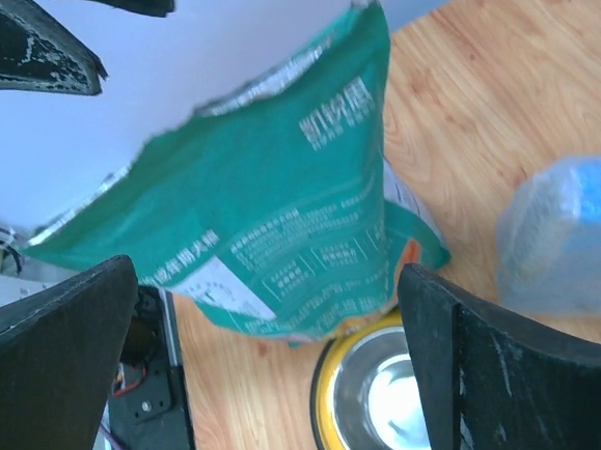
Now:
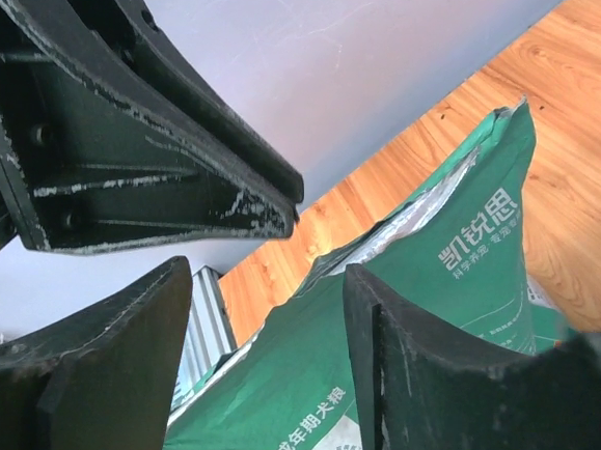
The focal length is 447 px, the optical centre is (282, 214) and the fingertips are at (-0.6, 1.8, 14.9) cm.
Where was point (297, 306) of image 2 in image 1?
[169, 143]
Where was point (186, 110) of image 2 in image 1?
out of view
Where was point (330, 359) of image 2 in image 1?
[208, 205]
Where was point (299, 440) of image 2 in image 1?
[176, 270]
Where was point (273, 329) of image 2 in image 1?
[150, 163]
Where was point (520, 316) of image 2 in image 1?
[368, 197]
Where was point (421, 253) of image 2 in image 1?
[285, 118]
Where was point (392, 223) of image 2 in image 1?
[259, 85]
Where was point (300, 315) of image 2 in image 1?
[175, 155]
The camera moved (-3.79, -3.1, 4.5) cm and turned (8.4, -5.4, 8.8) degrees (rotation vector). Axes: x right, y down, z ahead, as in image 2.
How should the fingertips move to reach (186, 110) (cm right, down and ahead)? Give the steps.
Match in image 1: out of view, so can't triangulate
Depth by eye ≈ 14.8 cm
Right of the camera = (x - centre x) × depth / focal length = (186 - 282) × 14.8 / 447 = -3.2 cm
Down from the camera = (y - centre y) × depth / focal length = (110 - 214) × 14.8 / 447 = -3.4 cm
Offset = (right, down, depth) - fingertips = (-3.2, -3.4, 14.8) - (-0.6, 1.8, 14.9) = (-2.6, -5.2, -0.1) cm
Is that point where the fingertips would close? no
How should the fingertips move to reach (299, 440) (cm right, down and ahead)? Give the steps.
Match in image 1: (176, 270)
Lens distortion: small
With the camera's turn undone = (176, 270) rotated by (-8.4, 5.4, -8.8) degrees = (232, 349)
Shift in y = 349 - 440 = -91 px
Pixels from centre = 349 - 214 = 135 px
Depth = (focal length × move down - pixels from centre × move ahead) / shift = (447 × (-3.1) - 135 × 4.5) / (-91) = (-1385.7 - 607.5) / (-91) = -1993.2 / (-91) = 21.9 cm
Right of the camera = (x - centre x) × depth / focal length = (299 - 282) × 21.9 / 447 = 0.8 cm
Down from the camera = (y - centre y) × depth / focal length = (440 - 214) × 21.9 / 447 = 11.1 cm
Offset = (right, down, depth) - fingertips = (0.8, 11.1, 21.9) - (-0.6, 1.8, 14.9) = (1.4, 9.3, 7.0) cm
Is that point where the fingertips would close? no
